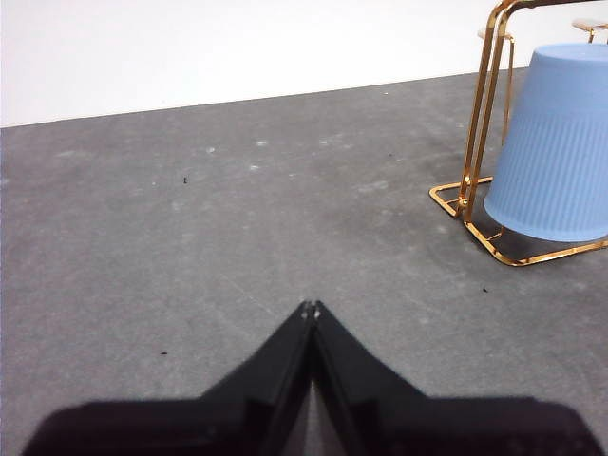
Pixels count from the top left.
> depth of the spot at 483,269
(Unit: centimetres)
32.8cm
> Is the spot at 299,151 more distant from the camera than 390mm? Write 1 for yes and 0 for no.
1
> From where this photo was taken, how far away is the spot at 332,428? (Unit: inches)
3.6in
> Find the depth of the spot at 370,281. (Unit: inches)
12.8in
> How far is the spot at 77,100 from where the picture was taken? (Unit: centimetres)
69.2cm
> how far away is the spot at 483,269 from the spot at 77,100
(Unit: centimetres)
66.4cm
